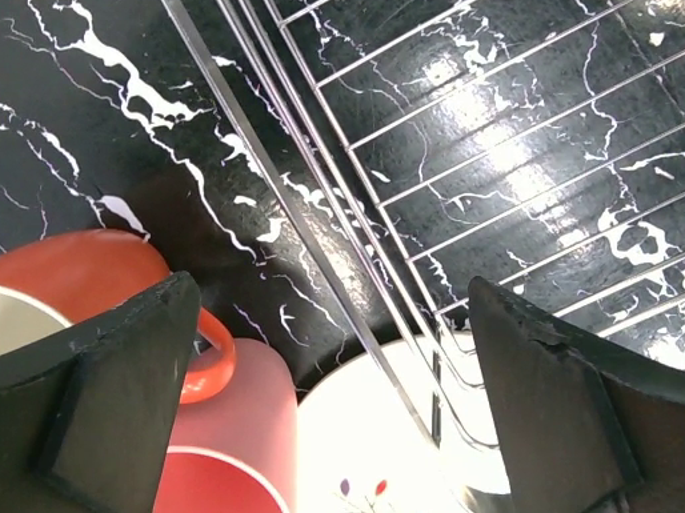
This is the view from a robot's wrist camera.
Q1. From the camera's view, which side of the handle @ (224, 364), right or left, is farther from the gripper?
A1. left

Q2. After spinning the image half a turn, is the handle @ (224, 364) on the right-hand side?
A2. yes

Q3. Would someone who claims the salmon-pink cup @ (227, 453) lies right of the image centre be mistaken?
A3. yes

